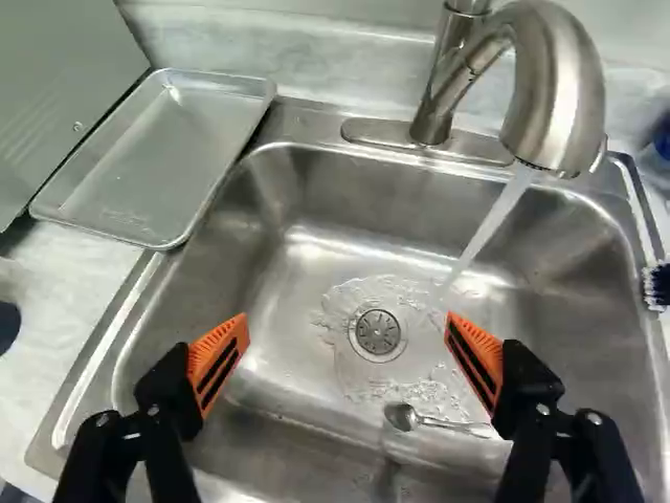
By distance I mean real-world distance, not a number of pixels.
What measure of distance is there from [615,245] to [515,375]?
339 mm

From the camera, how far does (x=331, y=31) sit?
0.356m

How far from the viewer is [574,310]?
13.93 inches

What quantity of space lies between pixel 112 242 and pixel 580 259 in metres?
0.636

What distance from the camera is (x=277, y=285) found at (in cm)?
49.4

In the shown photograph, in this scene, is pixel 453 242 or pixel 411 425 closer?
pixel 411 425

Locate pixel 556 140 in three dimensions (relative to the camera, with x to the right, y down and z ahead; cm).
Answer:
(11.3, -6.4, 13.1)

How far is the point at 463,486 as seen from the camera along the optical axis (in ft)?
1.171

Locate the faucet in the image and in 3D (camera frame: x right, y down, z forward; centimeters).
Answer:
[561, 93], at (11.3, -8.8, 12.6)

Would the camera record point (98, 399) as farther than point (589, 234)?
No

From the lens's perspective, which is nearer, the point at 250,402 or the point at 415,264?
the point at 250,402

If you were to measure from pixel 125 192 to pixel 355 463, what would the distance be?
1.708ft

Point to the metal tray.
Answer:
[158, 162]

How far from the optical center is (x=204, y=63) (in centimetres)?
42.7

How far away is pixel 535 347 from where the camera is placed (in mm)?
409

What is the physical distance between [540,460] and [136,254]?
16.30 inches

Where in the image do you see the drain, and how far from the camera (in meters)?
[378,333], 0.466 meters

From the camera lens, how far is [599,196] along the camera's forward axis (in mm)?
330

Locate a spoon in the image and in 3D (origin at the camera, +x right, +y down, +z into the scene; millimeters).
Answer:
[403,417], at (95, 254, 405)

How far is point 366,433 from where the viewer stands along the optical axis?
0.398m

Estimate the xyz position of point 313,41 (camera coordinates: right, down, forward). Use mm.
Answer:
(-48, -330, 368)
